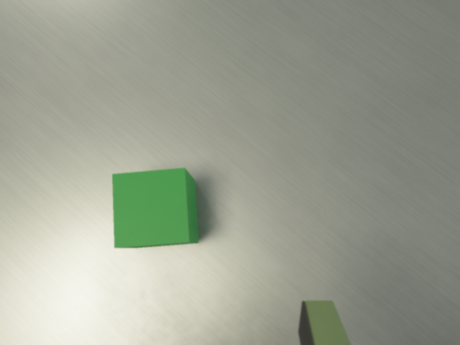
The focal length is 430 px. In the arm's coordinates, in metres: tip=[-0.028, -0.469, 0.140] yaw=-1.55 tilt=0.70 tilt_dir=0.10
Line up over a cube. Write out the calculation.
Cube: at (154, 208)
Where the gripper would land if lowered straight down: (183, 292)
Offset right in the picture ≈ -0.007 m
Offset up in the picture ≈ 0.034 m
Picture right, in the arm's axes = (cos(yaw), sin(yaw)) = (cos(-1.55), sin(-1.55)) = (0.021, -1.000)
Picture up, in the arm's axes = (-sin(yaw), cos(yaw)) = (1.000, 0.021)
Move = offset right * picture right + offset up * picture up = -0.007 * (0.021, -1.000) + 0.034 * (1.000, 0.021) = (0.034, 0.008) m
Goal = tip + move = (-0.028, -0.469) + (0.034, 0.008) = (0.006, -0.461) m
Length of the move = sqrt(0.034^2 + 0.008^2) = 0.035 m
Lined up already (within 0.02 m)? 0.035 >= 0.02, so no
